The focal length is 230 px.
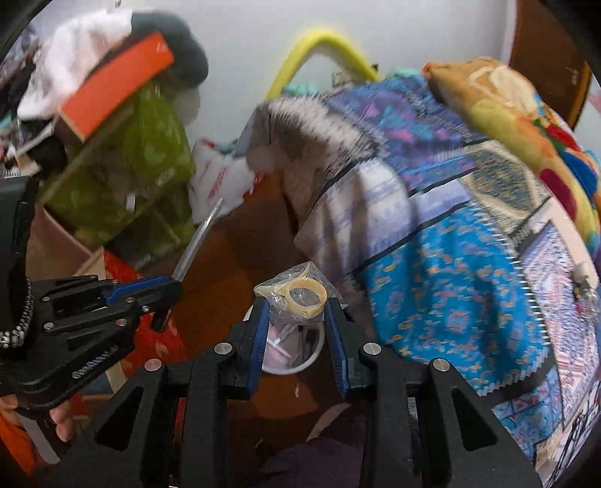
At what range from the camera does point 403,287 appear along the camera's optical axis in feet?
0.869

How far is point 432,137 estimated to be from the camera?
0.934ft

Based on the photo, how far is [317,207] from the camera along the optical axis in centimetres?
31.8

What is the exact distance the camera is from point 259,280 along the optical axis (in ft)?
2.491

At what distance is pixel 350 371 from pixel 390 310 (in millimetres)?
233

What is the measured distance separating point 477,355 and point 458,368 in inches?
1.23

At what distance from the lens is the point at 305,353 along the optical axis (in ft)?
1.975

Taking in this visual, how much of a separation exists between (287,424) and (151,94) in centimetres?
92.6

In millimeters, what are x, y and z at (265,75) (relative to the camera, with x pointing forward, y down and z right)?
(805, -759, -123)

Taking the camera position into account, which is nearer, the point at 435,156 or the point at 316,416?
the point at 435,156

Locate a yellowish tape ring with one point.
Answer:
[300,297]

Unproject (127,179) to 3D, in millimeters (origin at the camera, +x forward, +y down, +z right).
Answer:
(483, -183, -443)

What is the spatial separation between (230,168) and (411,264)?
28.44 inches

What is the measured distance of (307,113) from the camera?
0.344 m

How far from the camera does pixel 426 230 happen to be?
0.247 m

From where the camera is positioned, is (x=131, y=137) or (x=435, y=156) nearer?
(x=435, y=156)

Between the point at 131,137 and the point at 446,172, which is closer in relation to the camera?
the point at 446,172

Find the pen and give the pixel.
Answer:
(196, 240)

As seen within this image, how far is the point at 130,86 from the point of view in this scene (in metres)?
0.285
